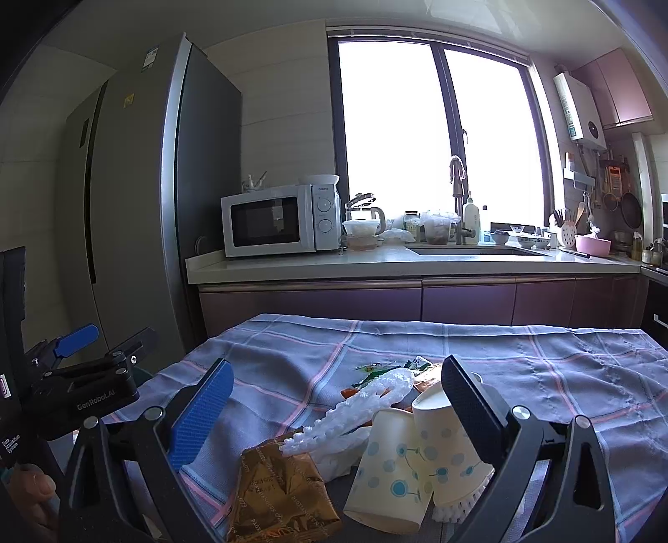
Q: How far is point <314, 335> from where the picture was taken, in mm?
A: 453 mm
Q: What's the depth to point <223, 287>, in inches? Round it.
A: 30 in
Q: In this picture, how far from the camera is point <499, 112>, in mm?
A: 1083 mm
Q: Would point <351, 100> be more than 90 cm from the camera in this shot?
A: Yes
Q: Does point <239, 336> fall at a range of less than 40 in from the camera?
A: Yes
